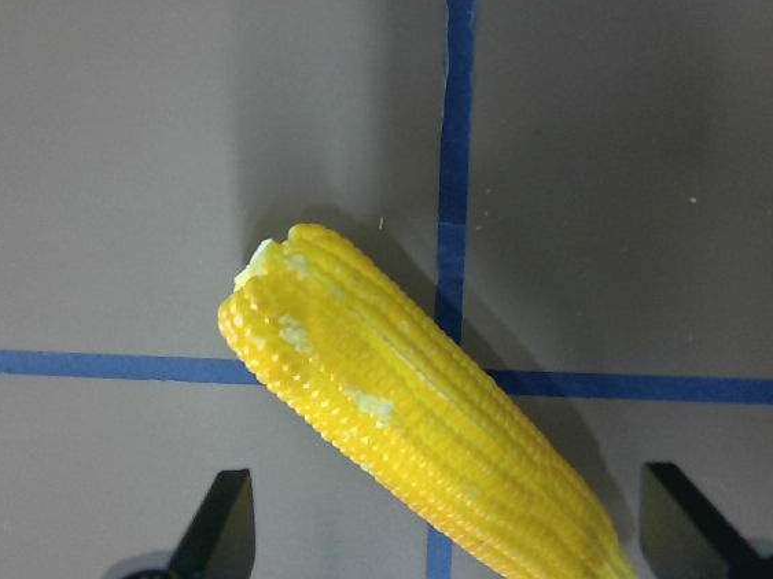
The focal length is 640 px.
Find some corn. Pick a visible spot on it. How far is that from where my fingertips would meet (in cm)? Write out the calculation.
Where the fingertips would meet: at (441, 480), depth: about 16.0 cm
Corn: at (326, 331), depth: about 18.4 cm
Ahead = object depth - fingertip depth = 18.4 - 16.0 = 2.4 cm
Right of the fingertips: about -3.2 cm
Down from the fingertips: about -3.5 cm
Total distance = sqrt(ahead^2 + right^2 + down^2) = sqrt(2.4^2 + (-3.2)^2 + (-3.5)^2) = 5.3 cm
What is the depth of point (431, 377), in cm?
19.2
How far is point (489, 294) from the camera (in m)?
0.229
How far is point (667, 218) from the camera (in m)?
0.219
